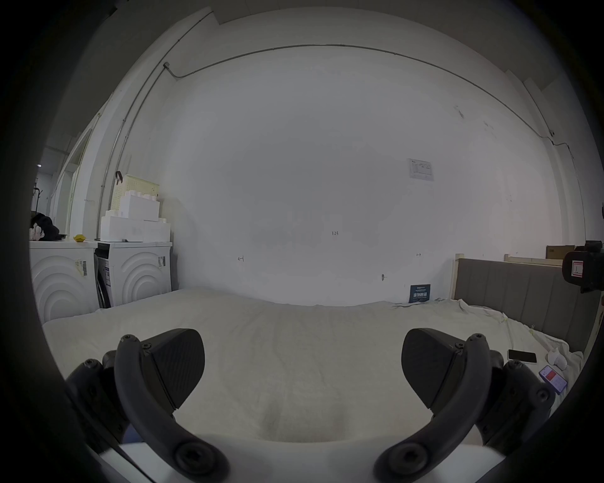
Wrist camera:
the point at column 247, row 211 camera depth: 3.9 feet
est. distance the point at column 350, row 256 to the point at column 247, row 211: 2.5 feet
point-to-point distance the point at column 203, row 129–the point at column 316, row 373: 6.3 feet
est. distance the point at column 187, row 202 to the point at column 383, row 367: 5.4 feet
